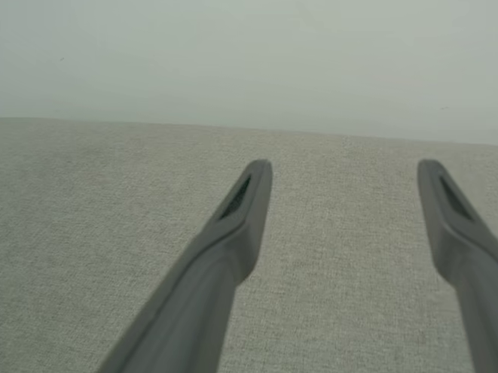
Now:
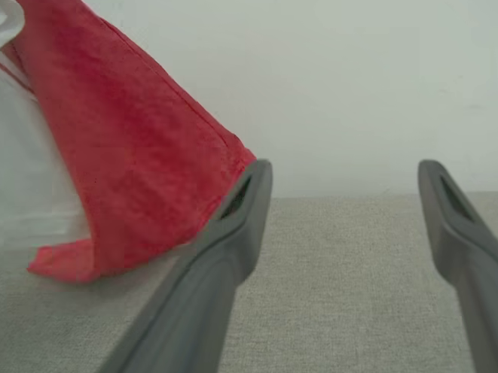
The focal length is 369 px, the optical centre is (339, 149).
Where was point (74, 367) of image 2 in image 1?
[175, 264]
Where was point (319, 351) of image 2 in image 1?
[404, 276]
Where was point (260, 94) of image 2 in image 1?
[335, 32]
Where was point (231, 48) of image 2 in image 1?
out of view
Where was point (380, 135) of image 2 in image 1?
[453, 84]
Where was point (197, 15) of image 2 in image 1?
out of view
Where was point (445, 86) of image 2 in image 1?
out of view
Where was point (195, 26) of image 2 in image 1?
out of view
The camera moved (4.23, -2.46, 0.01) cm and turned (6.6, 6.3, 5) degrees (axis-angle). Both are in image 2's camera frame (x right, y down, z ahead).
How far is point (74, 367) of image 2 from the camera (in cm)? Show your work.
Same point in image 1: (175, 264)
Lens distortion: too large to triangulate
Estimated depth ~ 25.3 cm
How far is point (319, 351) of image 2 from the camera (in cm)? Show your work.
Same point in image 1: (404, 276)
Lens distortion: small
Corrected for the turn = (404, 276) rotated by (-6.6, -6.3, -5) degrees = (378, 319)
Shift in x = 378 - 319 = 59 px
Pixels from centre = 378 - 339 = 39 px
Depth = (focal length * move right - pixels from centre * move ahead) / shift = (369 * 4.23 - 39 * 0.01) / 59 = (1560.87 - 0.39) / 59 = 1560.48 / 59 = 26.4 cm
